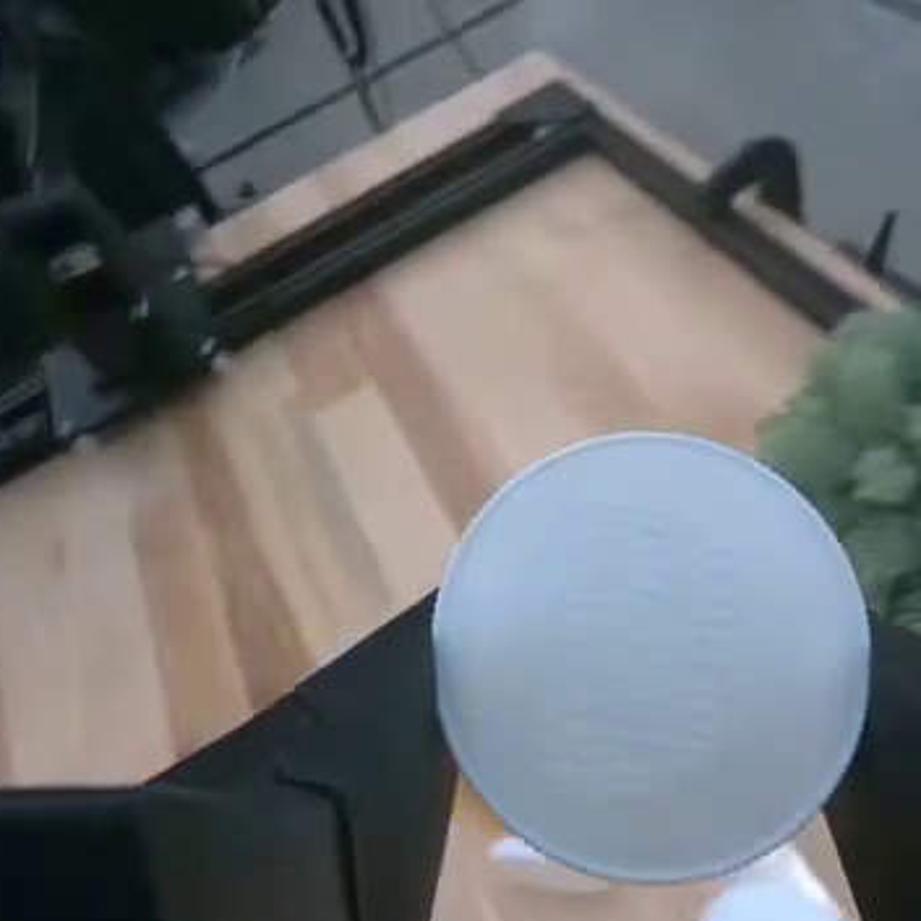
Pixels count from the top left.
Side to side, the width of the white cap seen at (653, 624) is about 43 mm.
